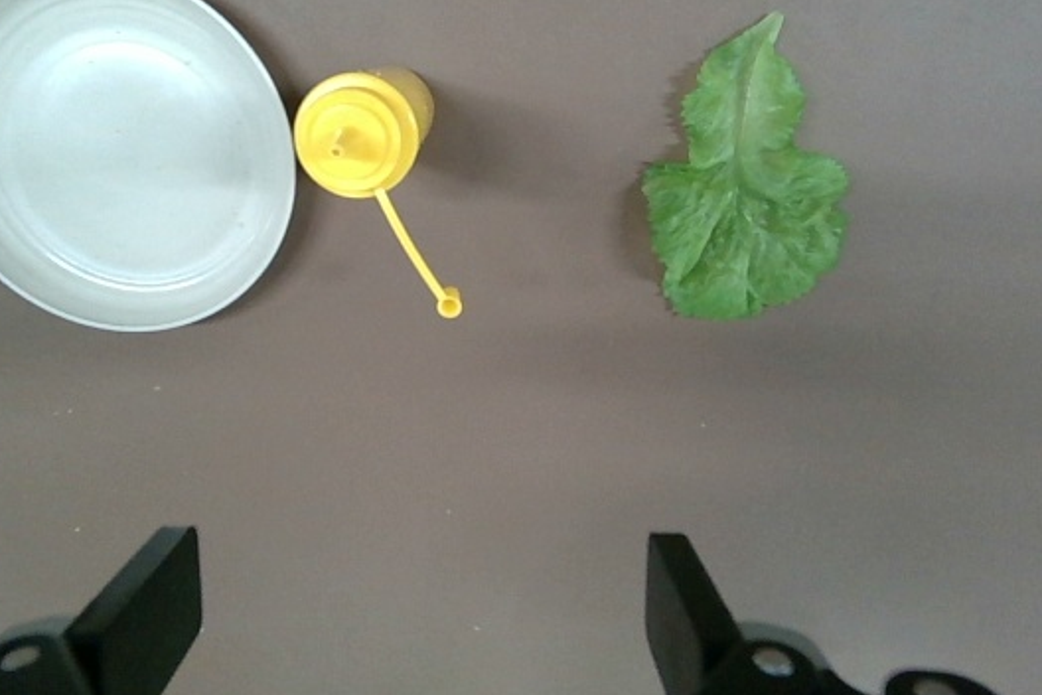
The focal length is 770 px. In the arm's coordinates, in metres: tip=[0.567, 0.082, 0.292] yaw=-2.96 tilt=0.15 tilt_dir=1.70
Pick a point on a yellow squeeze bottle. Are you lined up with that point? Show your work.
Yellow squeeze bottle: at (364, 121)
Going straight down, the gripper lands at: (452, 313)
Offset right in the image ≈ -0.030 m
Offset up in the image ≈ 0.081 m
Image right, in the arm's axes = (cos(yaw), sin(yaw)) = (cos(-2.96), sin(-2.96)) = (-0.984, -0.181)
Image up, in the arm's axes = (-sin(yaw), cos(yaw)) = (0.181, -0.984)
Move = offset right × image right + offset up × image up = -0.030 × (-0.984, -0.181) + 0.081 × (0.181, -0.984) = (0.044, -0.074) m
Goal = tip + move = (0.567, 0.082) + (0.044, -0.074) = (0.611, 0.008) m
Length of the move = √(0.044² + (-0.074)²) = 0.086 m
Lined up (within 0.02 m)? 0.086 ≥ 0.02, so no
